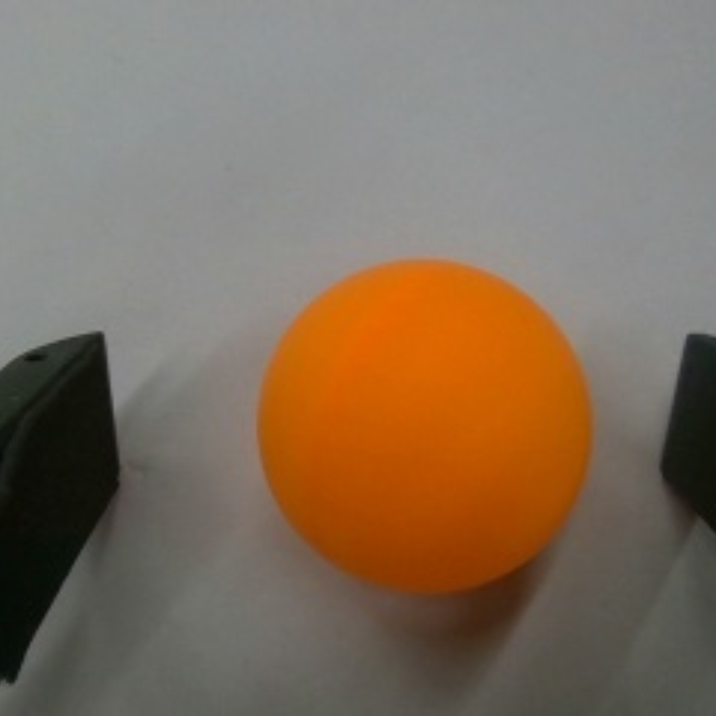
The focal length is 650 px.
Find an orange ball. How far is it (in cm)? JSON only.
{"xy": [425, 422], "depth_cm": 6.9}
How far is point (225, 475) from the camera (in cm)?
10.0
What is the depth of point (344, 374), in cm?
7.1
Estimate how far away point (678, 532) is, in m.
0.095
